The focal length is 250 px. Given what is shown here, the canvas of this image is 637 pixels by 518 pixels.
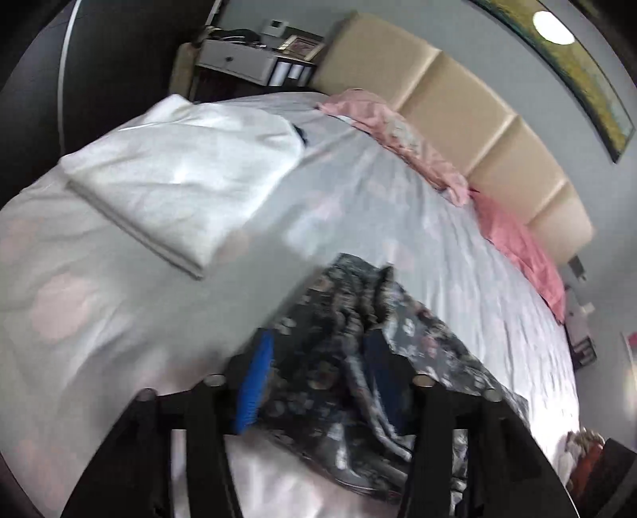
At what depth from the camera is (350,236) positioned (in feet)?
1.13

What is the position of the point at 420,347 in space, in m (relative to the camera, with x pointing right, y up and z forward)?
(0.111, -0.084, 0.242)

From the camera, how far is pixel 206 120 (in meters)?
0.27

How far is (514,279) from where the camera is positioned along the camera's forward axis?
2.116ft

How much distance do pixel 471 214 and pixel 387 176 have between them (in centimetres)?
46.9

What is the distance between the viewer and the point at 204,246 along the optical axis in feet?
0.64

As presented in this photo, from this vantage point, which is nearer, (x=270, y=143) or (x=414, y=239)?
(x=270, y=143)

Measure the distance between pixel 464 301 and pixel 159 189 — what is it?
48.1 centimetres

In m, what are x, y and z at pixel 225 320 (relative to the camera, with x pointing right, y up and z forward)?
(-0.079, -0.043, 0.197)

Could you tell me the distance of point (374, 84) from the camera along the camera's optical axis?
0.87m

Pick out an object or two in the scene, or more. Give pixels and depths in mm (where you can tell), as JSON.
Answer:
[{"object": "beige headboard", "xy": [458, 103], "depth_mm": 781}, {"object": "folded white garment", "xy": [179, 175], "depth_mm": 204}, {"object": "dark floral garment", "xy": [414, 330], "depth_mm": 250}, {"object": "pale bed sheet", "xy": [100, 279]}]

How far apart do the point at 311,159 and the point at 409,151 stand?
19.47 inches

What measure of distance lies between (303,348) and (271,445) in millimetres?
83

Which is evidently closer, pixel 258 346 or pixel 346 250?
pixel 258 346

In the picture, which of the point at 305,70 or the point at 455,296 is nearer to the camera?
the point at 455,296

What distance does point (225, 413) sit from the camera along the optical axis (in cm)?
6.3

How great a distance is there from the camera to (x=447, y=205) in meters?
0.68

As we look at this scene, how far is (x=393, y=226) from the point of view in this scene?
42.3 centimetres
